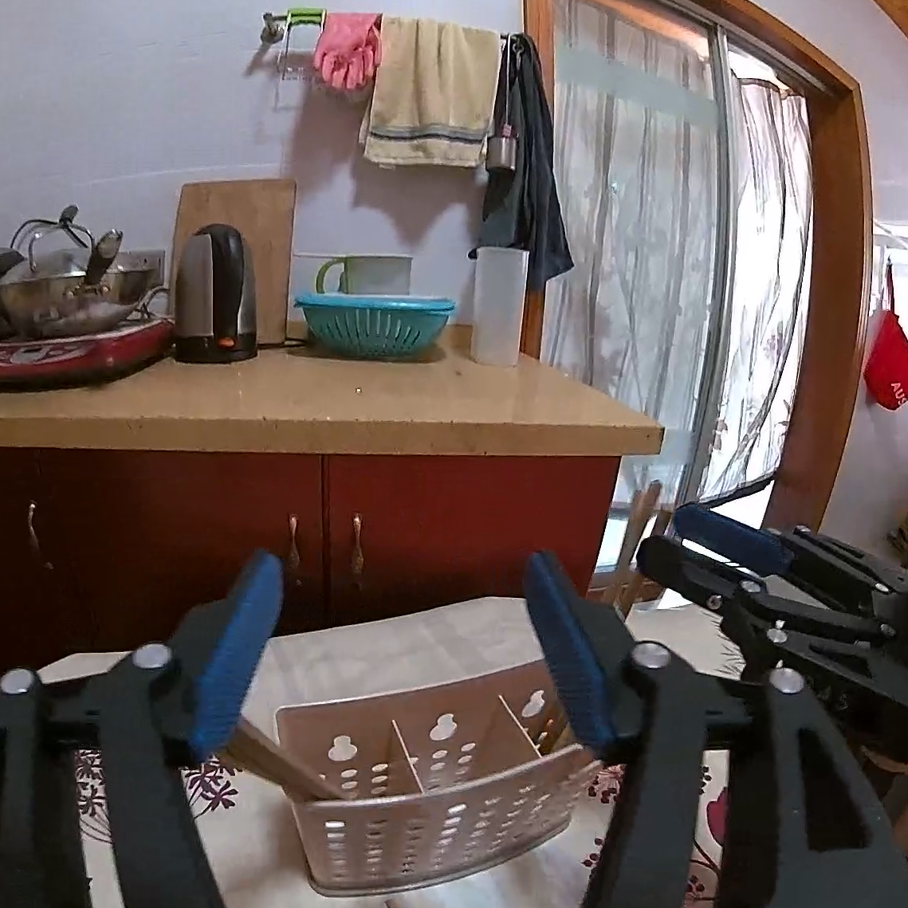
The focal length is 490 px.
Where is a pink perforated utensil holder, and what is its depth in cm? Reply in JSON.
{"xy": [442, 773], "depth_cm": 25.4}
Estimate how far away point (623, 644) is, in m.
0.08
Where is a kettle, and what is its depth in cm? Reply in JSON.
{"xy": [216, 273], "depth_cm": 69.9}
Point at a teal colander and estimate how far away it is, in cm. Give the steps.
Pixel: (358, 327)
Endpoints: (307, 324), (441, 329)
Apparent size = sqrt((441 - 307)^2 + (329 - 324)^2) = 134 px
Real size ≈ 22.6 cm
Distance = focal length * real size / apparent size = 490 * 22.6 / 134 = 82.6 cm
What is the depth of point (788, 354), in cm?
145.7
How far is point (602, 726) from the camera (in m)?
0.07
